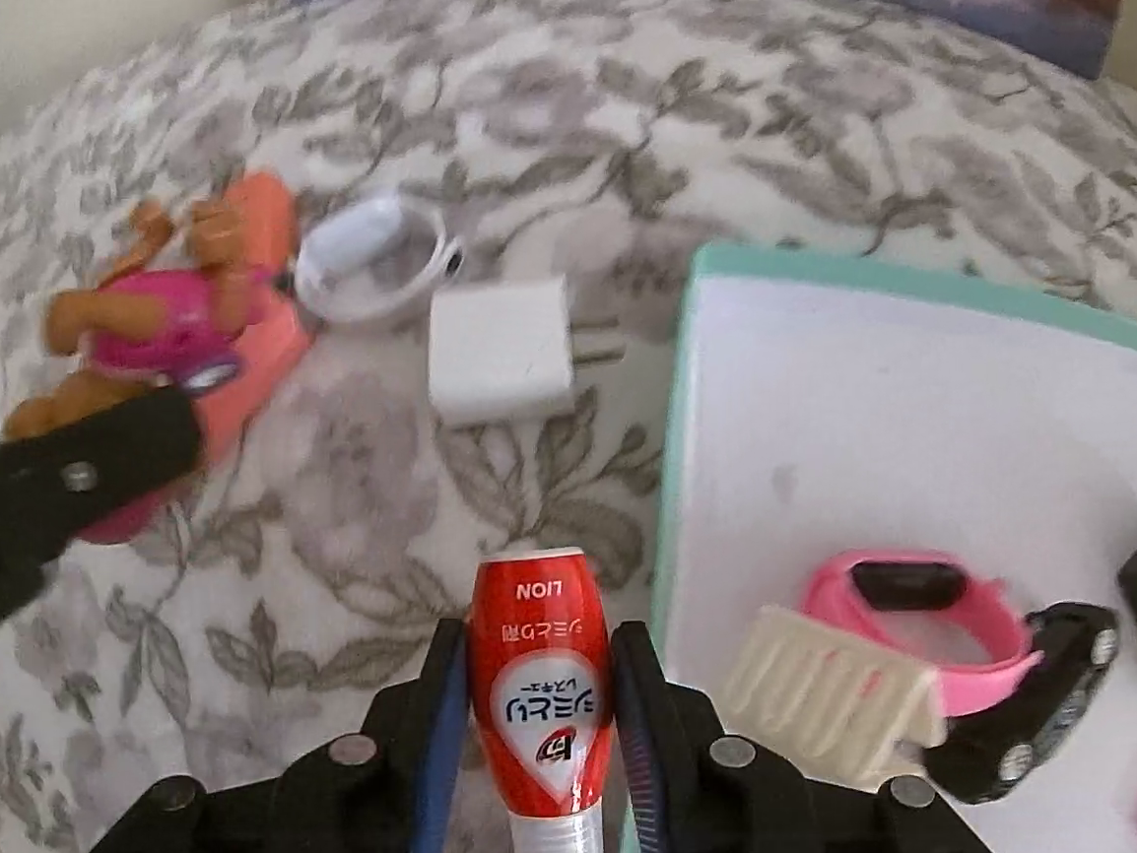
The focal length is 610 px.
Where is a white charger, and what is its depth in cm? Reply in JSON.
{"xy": [499, 336], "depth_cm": 17.4}
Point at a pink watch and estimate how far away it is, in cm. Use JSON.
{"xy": [854, 585], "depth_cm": 14.1}
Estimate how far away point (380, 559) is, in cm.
18.6
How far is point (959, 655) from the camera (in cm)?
14.3
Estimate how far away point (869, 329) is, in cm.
17.8
